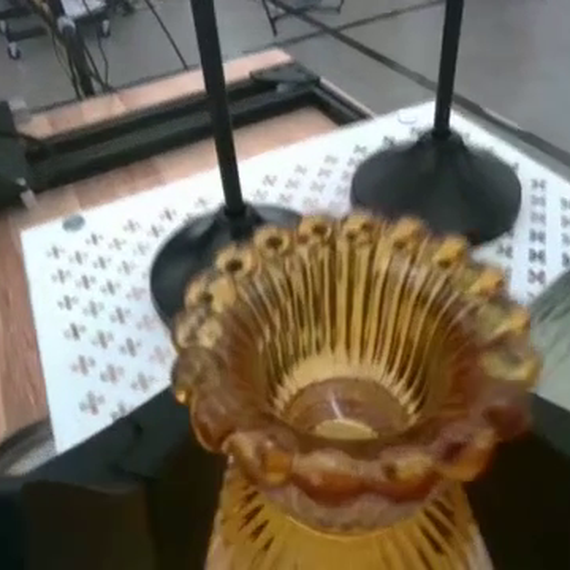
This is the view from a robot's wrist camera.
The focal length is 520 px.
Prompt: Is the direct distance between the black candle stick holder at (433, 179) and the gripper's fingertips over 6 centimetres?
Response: Yes

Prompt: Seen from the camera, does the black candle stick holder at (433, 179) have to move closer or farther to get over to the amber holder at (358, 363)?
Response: Closer

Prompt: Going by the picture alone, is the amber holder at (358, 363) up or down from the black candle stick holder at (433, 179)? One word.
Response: Down

